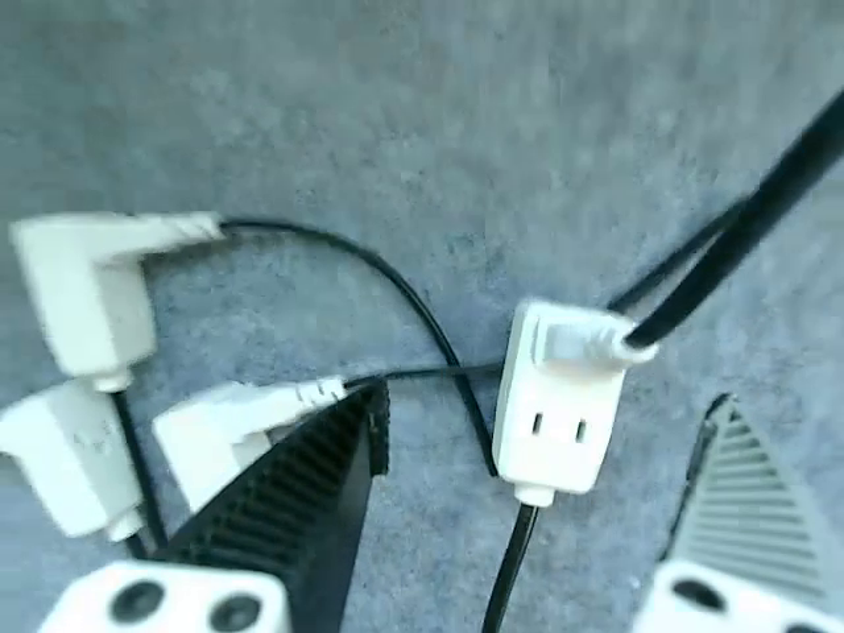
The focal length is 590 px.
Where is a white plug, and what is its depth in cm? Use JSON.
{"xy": [567, 363], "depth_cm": 15.1}
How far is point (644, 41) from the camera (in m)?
0.159
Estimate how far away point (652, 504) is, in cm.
18.5
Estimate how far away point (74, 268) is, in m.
0.178
